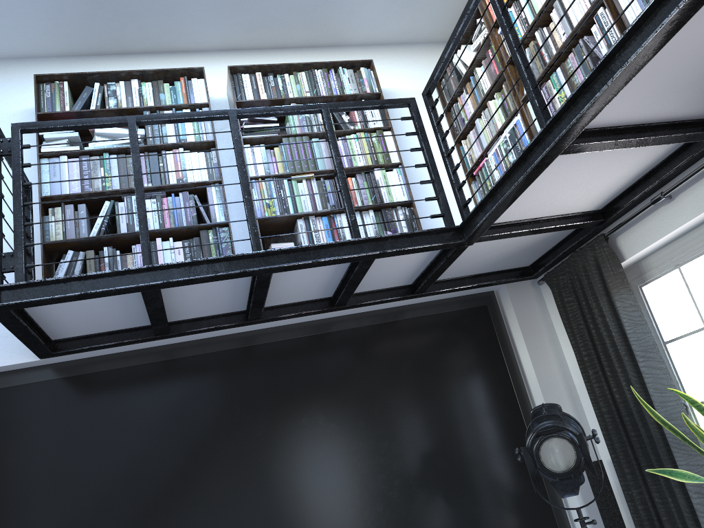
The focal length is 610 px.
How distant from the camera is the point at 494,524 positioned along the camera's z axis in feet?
12.0

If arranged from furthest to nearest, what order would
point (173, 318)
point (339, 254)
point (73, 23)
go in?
point (73, 23) > point (173, 318) > point (339, 254)

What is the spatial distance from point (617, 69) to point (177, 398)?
113 inches

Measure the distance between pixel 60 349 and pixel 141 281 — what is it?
3.30 feet

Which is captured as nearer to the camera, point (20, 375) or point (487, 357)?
point (20, 375)

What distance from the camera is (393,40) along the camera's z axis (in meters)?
4.84

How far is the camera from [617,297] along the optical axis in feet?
10.9

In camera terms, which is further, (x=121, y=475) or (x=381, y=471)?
(x=381, y=471)

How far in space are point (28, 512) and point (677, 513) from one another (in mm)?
3342

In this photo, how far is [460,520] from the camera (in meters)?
3.61

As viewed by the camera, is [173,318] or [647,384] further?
[173,318]

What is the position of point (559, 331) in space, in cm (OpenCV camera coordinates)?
(139, 61, 409)

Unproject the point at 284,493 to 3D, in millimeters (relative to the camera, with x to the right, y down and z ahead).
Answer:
(-386, 1450, 3473)

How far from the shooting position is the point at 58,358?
344 cm

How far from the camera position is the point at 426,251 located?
317cm

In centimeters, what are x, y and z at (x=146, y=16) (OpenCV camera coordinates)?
(-136, -148, 404)

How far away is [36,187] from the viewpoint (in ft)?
12.4

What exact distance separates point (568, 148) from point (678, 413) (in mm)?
1612

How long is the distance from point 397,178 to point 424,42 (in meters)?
1.54

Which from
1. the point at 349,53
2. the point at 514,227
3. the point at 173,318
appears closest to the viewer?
the point at 514,227

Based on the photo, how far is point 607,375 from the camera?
347 cm

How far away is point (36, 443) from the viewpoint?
10.9 feet

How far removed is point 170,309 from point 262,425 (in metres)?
0.89
